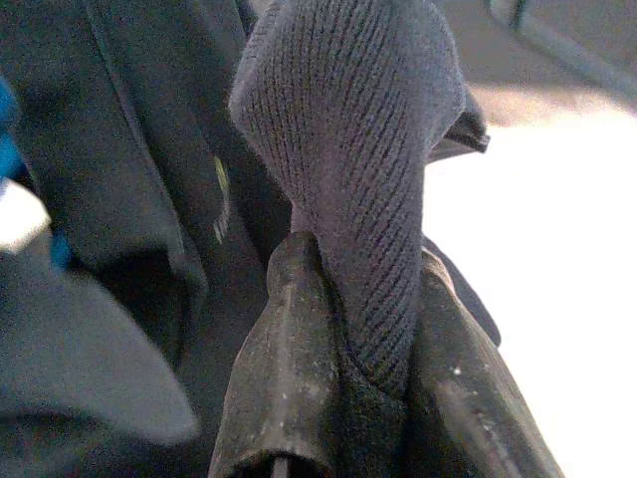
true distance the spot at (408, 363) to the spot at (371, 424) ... 1.0cm
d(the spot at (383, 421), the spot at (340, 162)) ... 3.9cm
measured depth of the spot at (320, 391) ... 5.3cm
